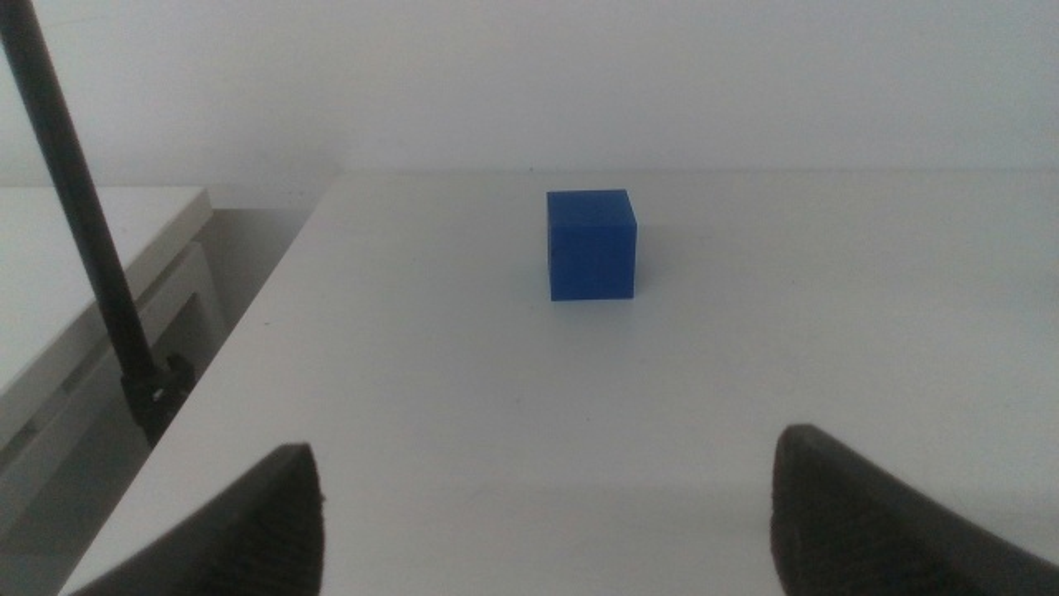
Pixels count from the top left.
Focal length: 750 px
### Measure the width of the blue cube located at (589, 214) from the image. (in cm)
~5.0 centimeters.

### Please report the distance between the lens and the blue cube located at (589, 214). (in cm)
~43.7 centimeters.

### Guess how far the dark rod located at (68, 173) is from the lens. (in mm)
~416 millimeters.

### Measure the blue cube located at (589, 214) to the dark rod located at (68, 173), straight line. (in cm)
~29.2 centimeters.

